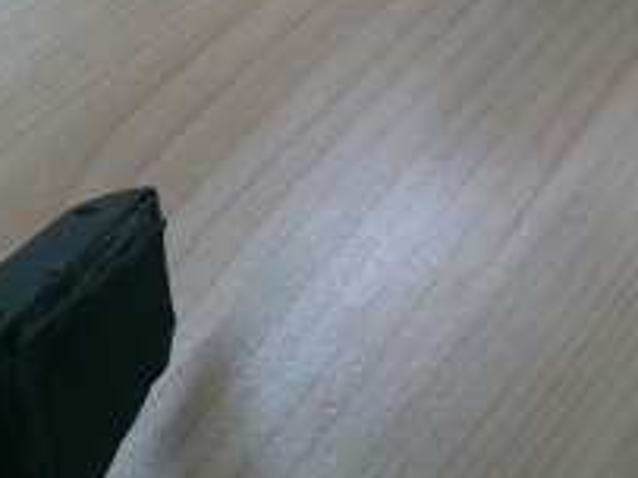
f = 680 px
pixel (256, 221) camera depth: 5 in.
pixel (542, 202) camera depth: 5 in.
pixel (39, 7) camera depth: 6 in.
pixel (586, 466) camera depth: 4 in.
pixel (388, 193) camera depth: 5 in.
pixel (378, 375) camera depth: 5 in.
